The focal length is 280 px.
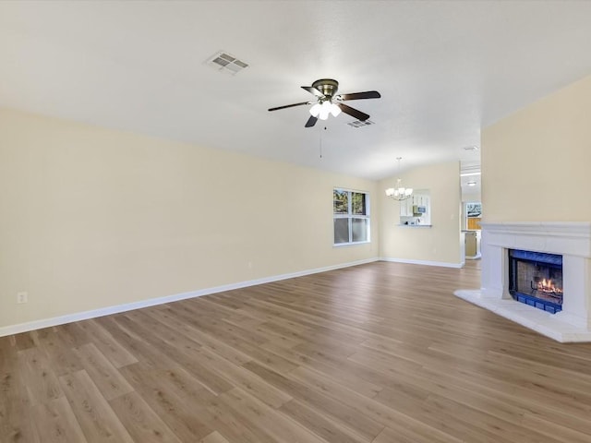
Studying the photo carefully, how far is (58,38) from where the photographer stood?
8.04 feet

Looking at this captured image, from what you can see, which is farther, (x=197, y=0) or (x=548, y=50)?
(x=548, y=50)

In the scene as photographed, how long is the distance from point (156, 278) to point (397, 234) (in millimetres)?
6712

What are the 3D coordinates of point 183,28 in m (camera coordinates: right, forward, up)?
(-0.93, 2.35, 1.60)

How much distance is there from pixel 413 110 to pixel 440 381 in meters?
3.43

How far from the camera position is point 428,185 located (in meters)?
7.79

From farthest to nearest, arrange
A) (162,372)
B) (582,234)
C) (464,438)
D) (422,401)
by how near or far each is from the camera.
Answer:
(582,234) > (162,372) > (422,401) > (464,438)

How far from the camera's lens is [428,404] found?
1896mm

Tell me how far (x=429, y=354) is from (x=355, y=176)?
6091 millimetres

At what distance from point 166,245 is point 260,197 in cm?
205

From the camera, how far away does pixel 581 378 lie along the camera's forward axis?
219cm

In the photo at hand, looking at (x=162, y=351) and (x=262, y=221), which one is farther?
(x=262, y=221)

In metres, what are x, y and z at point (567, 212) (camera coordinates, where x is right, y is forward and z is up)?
(3.16, 3.30, 0.10)

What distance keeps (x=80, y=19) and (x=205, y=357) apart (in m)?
3.00

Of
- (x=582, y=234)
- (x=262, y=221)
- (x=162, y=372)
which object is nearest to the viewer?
(x=162, y=372)

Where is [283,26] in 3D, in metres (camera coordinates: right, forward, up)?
(-0.10, 2.34, 1.61)

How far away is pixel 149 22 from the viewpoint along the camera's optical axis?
7.47 ft

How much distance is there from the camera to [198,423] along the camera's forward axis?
1768 mm

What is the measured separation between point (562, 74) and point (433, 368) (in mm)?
3362

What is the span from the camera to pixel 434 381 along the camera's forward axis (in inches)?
85.3

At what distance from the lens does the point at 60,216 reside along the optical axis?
141 inches

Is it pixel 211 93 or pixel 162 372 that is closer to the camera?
pixel 162 372

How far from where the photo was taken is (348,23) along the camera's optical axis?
2.29m
